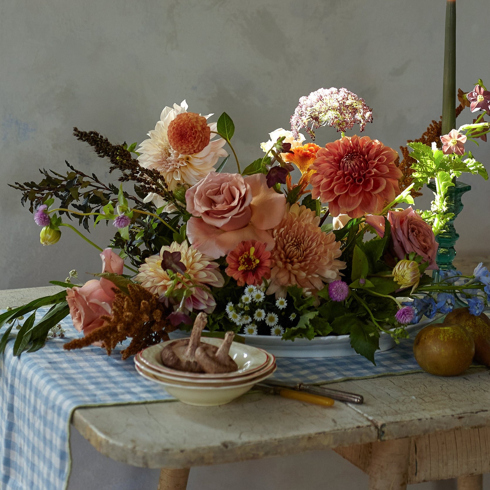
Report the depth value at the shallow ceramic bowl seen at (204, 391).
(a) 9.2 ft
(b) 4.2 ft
(b)
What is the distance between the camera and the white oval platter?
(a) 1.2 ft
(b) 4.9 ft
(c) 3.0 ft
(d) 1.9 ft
(b)
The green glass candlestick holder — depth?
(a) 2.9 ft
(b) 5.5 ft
(b)
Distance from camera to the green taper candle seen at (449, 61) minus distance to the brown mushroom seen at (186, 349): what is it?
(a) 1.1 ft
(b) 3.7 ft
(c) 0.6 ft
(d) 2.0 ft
(a)
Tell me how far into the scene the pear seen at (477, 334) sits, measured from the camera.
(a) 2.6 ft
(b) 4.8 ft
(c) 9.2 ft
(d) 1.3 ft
(b)
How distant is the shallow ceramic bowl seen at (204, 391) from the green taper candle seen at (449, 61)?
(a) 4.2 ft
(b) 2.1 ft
(b)
